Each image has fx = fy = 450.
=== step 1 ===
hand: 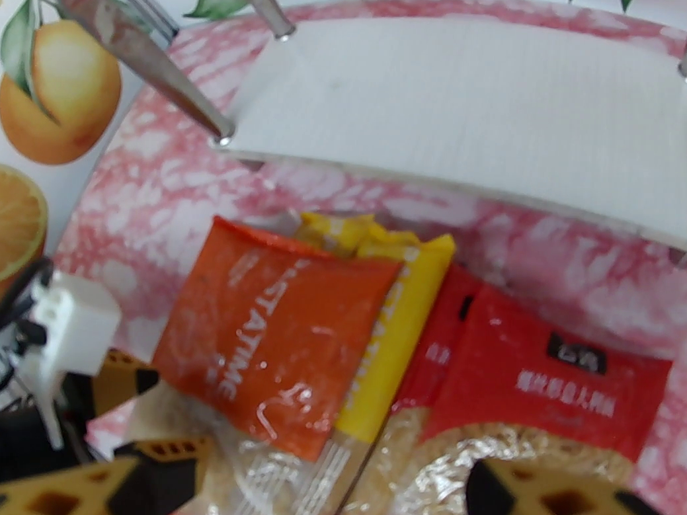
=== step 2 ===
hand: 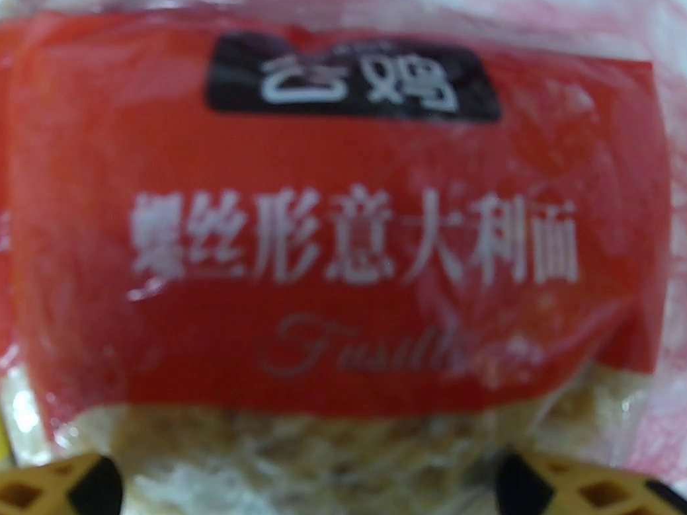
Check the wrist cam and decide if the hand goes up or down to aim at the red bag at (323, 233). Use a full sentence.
In the camera picture, the jaws need to travel toward the red bag at (323, 233) by going up.
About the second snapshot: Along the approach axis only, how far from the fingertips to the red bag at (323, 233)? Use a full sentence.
In the gripper's forward direction, the gap from the tips to the red bag at (323, 233) measures 0.005 metres.
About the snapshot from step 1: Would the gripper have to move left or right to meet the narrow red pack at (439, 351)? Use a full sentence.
To line up with the narrow red pack at (439, 351), the gripper must shift right.
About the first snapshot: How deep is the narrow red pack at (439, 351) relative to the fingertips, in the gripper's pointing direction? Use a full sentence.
In the gripper's forward direction, the gap from the tips to the narrow red pack at (439, 351) measures 0.185 metres.
